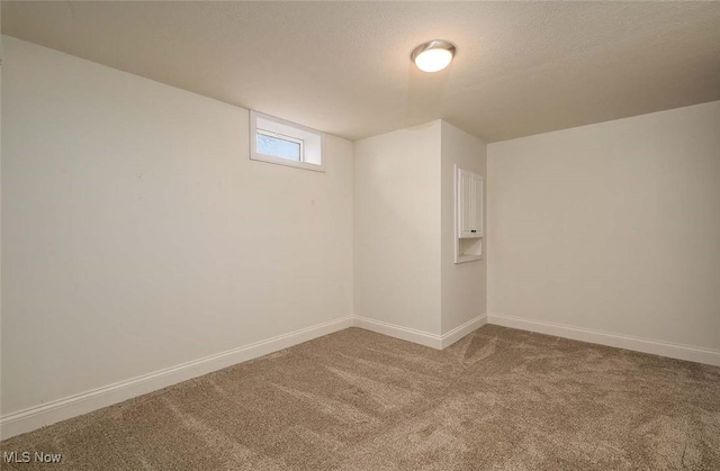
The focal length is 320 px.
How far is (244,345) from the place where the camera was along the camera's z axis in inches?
119

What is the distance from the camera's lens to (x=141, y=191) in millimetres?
2400

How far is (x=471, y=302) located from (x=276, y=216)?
252cm

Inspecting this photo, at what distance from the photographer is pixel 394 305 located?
3725mm

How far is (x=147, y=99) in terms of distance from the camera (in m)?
2.44

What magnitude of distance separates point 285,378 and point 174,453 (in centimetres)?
98

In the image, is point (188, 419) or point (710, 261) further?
point (710, 261)

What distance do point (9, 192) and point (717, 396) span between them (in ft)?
15.9

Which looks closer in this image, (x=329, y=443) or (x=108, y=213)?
(x=329, y=443)

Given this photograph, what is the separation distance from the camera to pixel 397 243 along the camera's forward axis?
369cm

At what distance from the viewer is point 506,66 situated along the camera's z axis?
2.26 metres

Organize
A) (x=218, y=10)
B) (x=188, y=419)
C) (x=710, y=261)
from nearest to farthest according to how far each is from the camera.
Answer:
(x=218, y=10)
(x=188, y=419)
(x=710, y=261)

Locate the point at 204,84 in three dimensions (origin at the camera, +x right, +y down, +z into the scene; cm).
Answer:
(-124, -120, 254)

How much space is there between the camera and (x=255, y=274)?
3115 mm

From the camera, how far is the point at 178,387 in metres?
2.49

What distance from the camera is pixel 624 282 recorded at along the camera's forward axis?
330 cm

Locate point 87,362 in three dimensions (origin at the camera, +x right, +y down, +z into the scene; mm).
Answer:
(-1846, 860, 2164)

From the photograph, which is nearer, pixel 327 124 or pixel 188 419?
pixel 188 419

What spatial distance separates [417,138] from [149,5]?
251cm

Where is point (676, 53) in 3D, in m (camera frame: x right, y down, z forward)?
(2.07, -1.19, 2.09)

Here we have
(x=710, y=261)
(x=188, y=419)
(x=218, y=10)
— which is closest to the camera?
(x=218, y=10)

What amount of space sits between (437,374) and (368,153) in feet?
8.51

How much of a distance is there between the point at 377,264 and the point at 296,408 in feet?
6.61
